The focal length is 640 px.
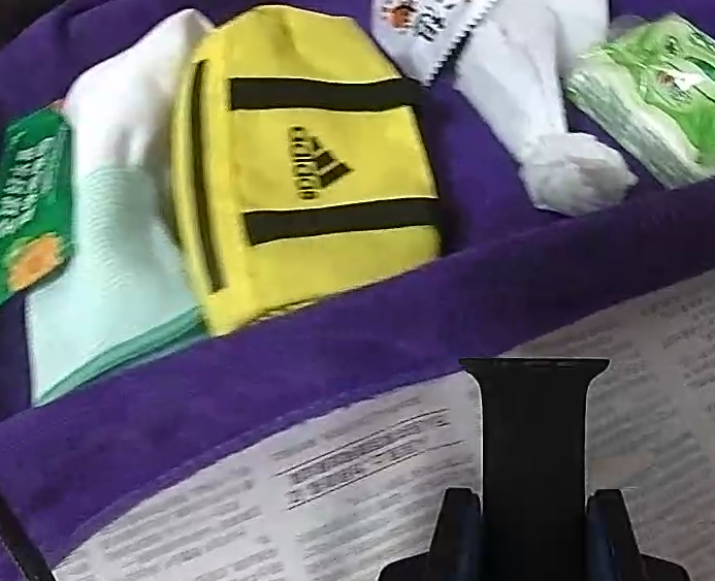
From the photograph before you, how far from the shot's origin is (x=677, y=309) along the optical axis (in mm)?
171

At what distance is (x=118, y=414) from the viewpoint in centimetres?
14.7

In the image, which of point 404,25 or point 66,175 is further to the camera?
point 404,25

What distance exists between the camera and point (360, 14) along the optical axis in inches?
10.67

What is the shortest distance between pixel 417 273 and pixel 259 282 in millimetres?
39

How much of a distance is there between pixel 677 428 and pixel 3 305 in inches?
8.55

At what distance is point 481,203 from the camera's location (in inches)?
7.88

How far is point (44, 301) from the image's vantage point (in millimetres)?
181

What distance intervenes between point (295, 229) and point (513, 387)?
0.235 feet

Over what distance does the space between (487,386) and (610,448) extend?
0.048 m

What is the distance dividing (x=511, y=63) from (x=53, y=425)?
17.5cm

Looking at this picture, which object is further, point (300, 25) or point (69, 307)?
point (300, 25)

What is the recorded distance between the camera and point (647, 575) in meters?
0.081

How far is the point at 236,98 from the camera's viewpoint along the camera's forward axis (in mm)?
181

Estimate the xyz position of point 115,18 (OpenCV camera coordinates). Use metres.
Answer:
(-0.120, -0.125, 0.262)

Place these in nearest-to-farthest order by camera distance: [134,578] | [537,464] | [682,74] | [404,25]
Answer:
[537,464], [134,578], [682,74], [404,25]

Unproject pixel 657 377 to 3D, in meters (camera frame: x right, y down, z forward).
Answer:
(0.083, 0.024, 0.161)

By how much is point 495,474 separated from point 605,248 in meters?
0.069

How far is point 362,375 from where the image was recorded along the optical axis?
16.2cm

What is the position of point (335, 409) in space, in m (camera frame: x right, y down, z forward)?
(-0.006, 0.032, 0.171)

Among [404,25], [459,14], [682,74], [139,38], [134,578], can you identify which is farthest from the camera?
[139,38]

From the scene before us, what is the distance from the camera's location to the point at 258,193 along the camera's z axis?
0.174m

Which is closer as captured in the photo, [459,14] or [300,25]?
[300,25]
